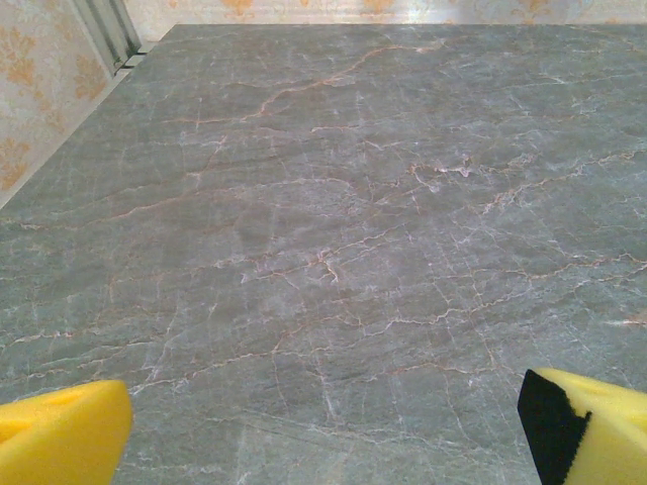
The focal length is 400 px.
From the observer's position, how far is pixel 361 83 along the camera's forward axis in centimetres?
32.3

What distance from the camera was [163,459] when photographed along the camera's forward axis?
157 mm

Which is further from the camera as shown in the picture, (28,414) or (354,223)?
(354,223)

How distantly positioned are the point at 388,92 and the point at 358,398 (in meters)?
0.238

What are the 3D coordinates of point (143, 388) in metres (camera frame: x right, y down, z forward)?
(-0.078, 0.065, 0.176)

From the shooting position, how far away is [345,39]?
376 mm

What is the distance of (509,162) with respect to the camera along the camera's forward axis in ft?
0.822

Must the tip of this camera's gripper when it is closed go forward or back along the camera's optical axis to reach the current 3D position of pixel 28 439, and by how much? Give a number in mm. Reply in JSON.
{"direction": "back", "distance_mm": 28}

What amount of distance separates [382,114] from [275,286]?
16.3 cm

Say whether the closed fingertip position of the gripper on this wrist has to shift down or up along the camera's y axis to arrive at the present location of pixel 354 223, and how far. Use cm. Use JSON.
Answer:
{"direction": "up", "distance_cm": 4.6}

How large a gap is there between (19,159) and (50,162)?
9.4 cm

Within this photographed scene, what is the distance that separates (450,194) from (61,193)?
0.254m

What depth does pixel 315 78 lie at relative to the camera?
1.100ft

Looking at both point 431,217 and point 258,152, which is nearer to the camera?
point 431,217

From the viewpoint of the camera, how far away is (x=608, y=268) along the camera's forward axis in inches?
7.71

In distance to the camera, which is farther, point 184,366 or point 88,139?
point 88,139

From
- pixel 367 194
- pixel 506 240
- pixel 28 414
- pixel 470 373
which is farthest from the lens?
pixel 367 194

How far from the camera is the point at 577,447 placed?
0.243 ft

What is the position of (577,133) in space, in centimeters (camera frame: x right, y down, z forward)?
(17.3, -7.3, 26.3)

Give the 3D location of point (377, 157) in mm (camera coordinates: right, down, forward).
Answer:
(39, -57, 264)

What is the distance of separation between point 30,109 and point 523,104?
420mm

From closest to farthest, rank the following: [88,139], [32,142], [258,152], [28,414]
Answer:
[28,414], [258,152], [88,139], [32,142]

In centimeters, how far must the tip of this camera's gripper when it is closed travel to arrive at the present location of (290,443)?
7.9

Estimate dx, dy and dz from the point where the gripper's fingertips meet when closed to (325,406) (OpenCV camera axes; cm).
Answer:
(0.1, 3.3, 7.2)

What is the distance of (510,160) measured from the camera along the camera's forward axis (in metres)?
0.251

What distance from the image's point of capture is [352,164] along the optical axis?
0.261 m

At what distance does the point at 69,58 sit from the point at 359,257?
0.384 m
